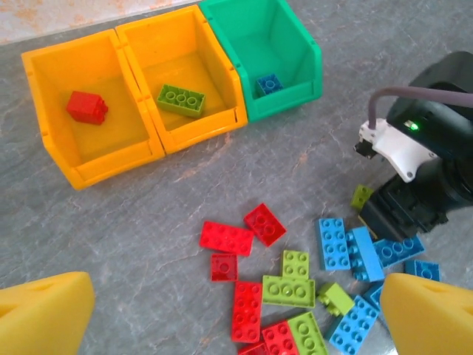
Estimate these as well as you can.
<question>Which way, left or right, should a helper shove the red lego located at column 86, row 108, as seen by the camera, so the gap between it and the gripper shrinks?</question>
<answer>right</answer>
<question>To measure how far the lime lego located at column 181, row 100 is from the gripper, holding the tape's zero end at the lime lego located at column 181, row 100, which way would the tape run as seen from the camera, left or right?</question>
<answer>right</answer>
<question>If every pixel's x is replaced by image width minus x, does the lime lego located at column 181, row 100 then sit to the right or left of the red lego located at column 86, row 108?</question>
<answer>left</answer>
